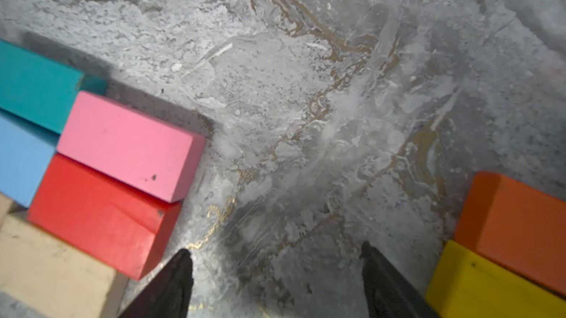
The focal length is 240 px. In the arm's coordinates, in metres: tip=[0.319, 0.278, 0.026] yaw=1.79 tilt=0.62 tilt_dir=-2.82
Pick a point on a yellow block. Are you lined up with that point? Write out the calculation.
Yellow block: pixel (507, 307)
Going straight down, the gripper lands at: (283, 248)
Gap right in the image ≈ 0.083 m
Gap up in the image ≈ -0.011 m
Image right, in the arm's axes = (cos(yaw), sin(yaw)) = (cos(1.79), sin(1.79)) = (-0.217, 0.976)
Image up, in the arm's axes = (-sin(yaw), cos(yaw)) = (-0.976, -0.217)
Move = gap right * image right + gap up * image up = 0.083 * (-0.217, 0.976) + (-0.011) * (-0.976, -0.217) = (-0.007, 0.083) m
Target = tip + move = (0.319, 0.278) + (-0.007, 0.083) = (0.312, 0.361) m
Length of the move = sqrt((-0.007)^2 + 0.083^2) = 0.083 m
Lined up (within 0.02 m)? 0.083 >= 0.02, so no
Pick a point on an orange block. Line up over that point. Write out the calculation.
Orange block: pixel (552, 235)
Going straight down, the gripper lands at: (283, 248)
Gap right in the image ≈ 0.099 m
Gap up in the image ≈ 0.013 m
Image right, in the arm's axes = (cos(yaw), sin(yaw)) = (cos(1.79), sin(1.79)) = (-0.217, 0.976)
Image up, in the arm's axes = (-sin(yaw), cos(yaw)) = (-0.976, -0.217)
Move = gap right * image right + gap up * image up = 0.099 * (-0.217, 0.976) + 0.013 * (-0.976, -0.217) = (-0.034, 0.094) m
Target = tip + move = (0.319, 0.278) + (-0.034, 0.094) = (0.285, 0.372) m
Length of the move = sqrt((-0.034)^2 + 0.094^2) = 0.100 m
Lined up to begin with (within 0.02 m)? 0.100 >= 0.02, so no
